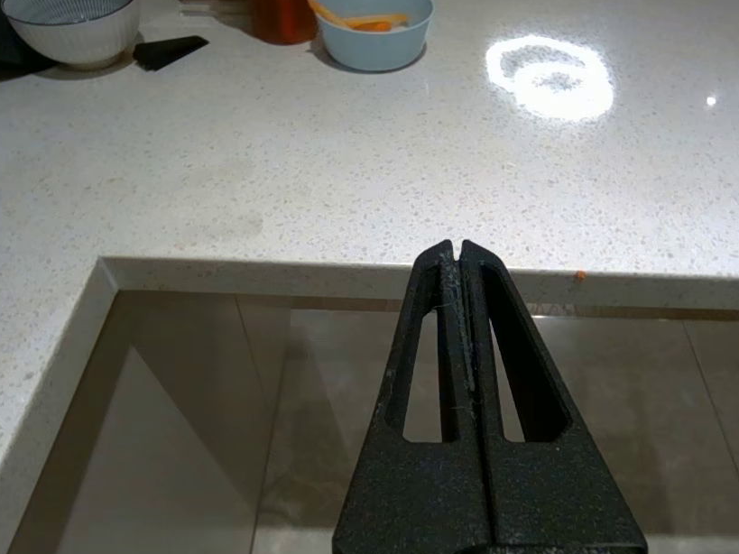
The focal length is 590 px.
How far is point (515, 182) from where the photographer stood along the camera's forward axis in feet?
1.55

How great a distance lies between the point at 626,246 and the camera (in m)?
0.42

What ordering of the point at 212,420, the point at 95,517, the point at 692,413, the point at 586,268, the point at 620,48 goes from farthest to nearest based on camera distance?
the point at 692,413, the point at 212,420, the point at 620,48, the point at 95,517, the point at 586,268

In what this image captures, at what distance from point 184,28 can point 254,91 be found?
6.21 inches

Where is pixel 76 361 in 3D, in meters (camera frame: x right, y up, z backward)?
(-0.188, -0.055, -0.388)

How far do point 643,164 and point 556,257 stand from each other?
0.15 metres

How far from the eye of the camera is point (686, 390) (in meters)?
1.34

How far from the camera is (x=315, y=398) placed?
1348 mm

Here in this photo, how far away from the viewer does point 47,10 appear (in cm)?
57.2

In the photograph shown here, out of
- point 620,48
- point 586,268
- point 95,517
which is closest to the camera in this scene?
point 586,268

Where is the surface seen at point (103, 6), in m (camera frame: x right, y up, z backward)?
(-0.257, 0.262, -0.591)

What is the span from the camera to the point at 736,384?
134.2cm

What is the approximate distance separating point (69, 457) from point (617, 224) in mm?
433

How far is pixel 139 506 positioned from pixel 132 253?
267mm

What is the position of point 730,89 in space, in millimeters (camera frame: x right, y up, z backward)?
(366, 190, -575)

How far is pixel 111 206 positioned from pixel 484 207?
0.924ft

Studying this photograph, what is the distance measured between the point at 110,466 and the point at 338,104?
1.210ft

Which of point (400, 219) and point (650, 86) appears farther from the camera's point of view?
point (650, 86)

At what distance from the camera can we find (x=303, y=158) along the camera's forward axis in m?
0.49

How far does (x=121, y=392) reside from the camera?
19.64 inches

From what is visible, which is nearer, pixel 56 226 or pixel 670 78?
pixel 56 226

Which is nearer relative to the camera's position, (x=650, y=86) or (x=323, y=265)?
(x=323, y=265)

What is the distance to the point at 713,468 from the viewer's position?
3.963 feet
